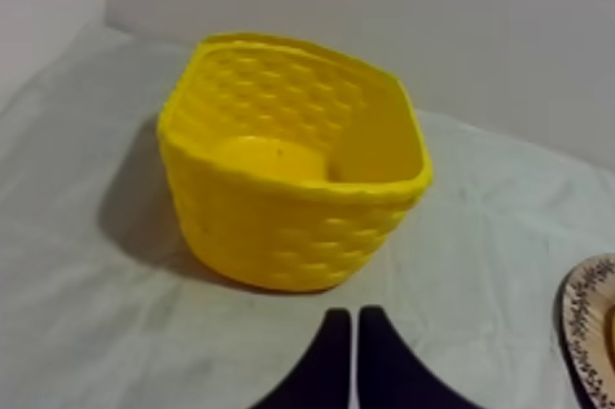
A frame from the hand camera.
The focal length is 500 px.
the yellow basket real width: 178 millimetres
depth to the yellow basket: 516 millimetres
